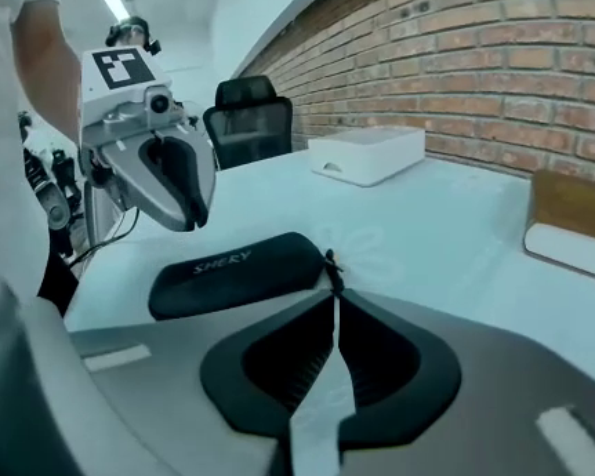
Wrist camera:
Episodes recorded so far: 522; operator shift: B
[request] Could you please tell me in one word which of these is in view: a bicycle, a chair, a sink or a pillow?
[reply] Chair
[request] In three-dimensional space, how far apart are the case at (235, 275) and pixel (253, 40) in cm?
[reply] 165.1 centimeters.
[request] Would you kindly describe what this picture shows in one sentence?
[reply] A gripper holds the zipper end of a black case marked SHERY on a white table, with a second gripper, an office chair and a brick wall beyond.
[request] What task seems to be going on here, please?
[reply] Opening or closing a zippered case
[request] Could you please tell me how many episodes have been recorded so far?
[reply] So far, 522 episodes have been recorded.
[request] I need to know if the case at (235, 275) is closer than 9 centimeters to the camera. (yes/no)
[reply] No.
